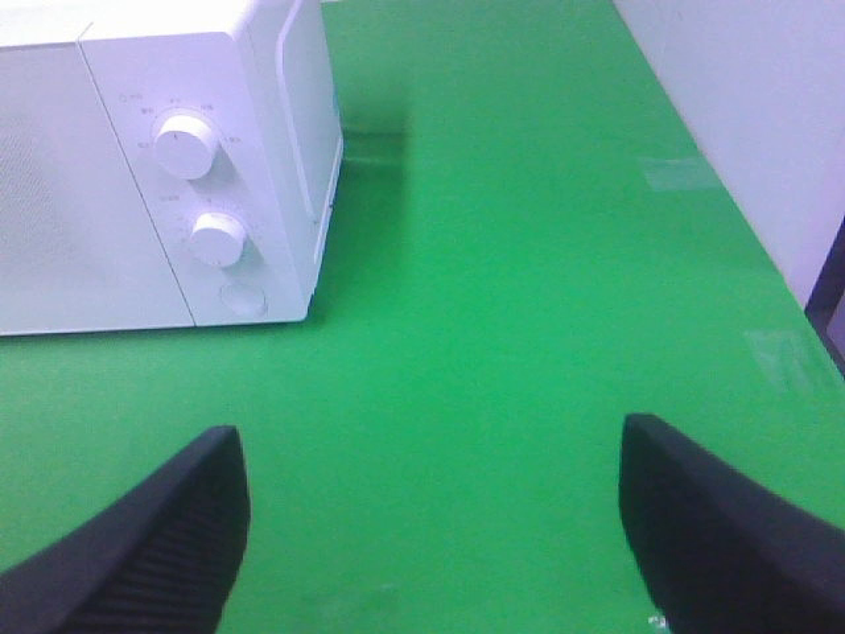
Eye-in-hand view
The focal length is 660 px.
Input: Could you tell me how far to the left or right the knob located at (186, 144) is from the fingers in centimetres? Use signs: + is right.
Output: -13.9
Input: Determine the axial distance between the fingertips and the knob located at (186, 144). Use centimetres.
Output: 31.7
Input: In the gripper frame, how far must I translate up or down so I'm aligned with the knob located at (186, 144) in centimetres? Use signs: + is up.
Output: 1.1
